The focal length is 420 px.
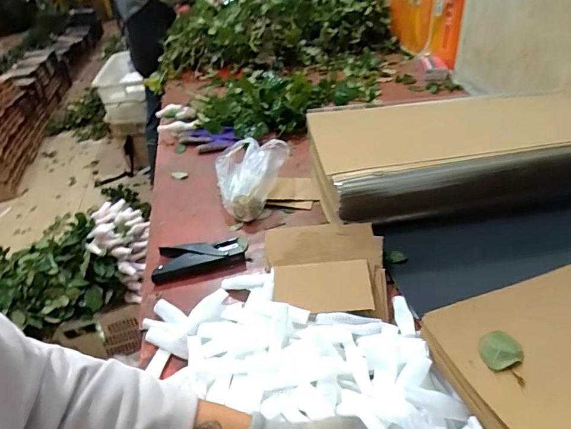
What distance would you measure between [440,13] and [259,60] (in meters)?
0.69

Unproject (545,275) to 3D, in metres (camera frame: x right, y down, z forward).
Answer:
(0.337, 0.080, 0.549)

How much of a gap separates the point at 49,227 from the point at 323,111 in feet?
7.39

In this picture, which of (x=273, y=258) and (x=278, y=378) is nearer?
(x=278, y=378)

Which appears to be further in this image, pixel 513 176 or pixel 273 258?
pixel 513 176

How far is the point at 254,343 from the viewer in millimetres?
562

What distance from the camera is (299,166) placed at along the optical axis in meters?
1.02

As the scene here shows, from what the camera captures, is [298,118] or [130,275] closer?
[298,118]

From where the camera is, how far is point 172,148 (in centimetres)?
115.1

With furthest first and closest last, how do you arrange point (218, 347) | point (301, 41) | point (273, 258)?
point (301, 41) > point (273, 258) > point (218, 347)

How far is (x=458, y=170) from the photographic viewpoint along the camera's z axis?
728 mm

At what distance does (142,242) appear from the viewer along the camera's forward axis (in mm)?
1360

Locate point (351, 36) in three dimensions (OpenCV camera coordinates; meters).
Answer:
(0.280, -0.752, 1.793)

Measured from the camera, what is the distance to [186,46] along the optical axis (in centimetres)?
167.8

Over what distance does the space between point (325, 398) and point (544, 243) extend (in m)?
0.47

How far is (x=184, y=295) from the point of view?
68.4cm

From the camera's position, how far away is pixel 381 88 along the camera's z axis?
1.36 meters

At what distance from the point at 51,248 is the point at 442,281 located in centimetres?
118.8

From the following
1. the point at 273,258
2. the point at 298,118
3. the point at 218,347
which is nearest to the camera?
the point at 218,347

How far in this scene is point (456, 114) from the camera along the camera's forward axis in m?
0.94

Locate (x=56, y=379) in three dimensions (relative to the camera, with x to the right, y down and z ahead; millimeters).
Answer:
(-179, 129, 331)

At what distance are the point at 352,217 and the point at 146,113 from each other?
87.54 inches

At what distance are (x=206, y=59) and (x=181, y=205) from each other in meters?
1.05
